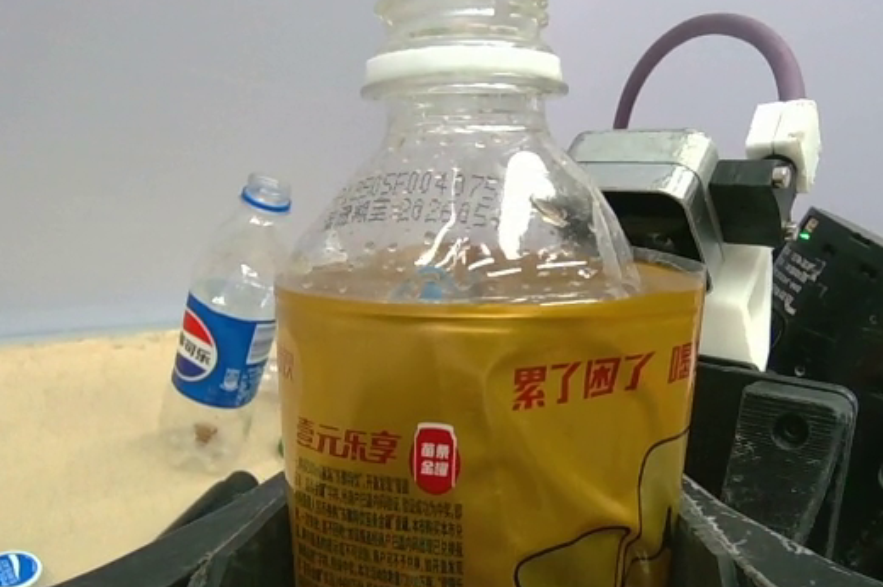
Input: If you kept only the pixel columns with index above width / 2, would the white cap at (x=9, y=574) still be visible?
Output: no
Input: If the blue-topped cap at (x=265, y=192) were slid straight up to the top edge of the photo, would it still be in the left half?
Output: yes
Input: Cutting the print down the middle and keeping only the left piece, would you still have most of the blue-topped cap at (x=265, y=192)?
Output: yes
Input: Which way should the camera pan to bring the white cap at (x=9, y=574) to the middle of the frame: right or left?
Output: left
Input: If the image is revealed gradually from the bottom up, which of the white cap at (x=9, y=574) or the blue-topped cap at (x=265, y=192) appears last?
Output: the blue-topped cap
